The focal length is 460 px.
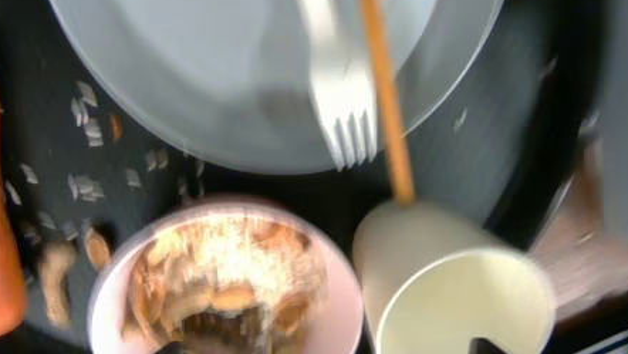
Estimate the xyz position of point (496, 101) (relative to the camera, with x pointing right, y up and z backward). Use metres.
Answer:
(0.098, 0.040, -0.246)

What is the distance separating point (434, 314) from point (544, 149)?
12.1 centimetres

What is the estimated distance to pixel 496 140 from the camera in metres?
0.253

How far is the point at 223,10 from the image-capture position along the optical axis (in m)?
0.210

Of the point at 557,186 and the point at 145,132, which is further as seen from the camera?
the point at 557,186

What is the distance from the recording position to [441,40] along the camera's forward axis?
0.735 feet

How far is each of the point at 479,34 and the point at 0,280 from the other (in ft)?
0.808

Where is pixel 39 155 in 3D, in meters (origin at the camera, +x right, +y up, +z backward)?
(-0.127, 0.010, -0.218)

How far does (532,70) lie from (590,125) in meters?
0.049

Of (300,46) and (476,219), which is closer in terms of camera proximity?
(300,46)

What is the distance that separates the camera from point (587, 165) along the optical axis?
0.266 m

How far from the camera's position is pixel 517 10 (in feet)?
0.756

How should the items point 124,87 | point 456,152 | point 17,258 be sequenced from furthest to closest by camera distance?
point 456,152 → point 17,258 → point 124,87

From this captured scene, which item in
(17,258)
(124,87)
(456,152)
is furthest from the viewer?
(456,152)

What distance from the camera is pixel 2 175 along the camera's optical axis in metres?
0.217

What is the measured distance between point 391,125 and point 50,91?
153 mm

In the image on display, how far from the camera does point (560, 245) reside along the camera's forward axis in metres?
0.283

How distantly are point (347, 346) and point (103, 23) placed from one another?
182mm

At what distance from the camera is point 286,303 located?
0.804ft

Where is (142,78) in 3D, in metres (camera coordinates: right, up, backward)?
(-0.074, 0.042, -0.205)

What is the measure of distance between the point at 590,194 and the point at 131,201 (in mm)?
263

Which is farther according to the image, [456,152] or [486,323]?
[456,152]

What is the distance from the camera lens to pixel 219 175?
235 mm
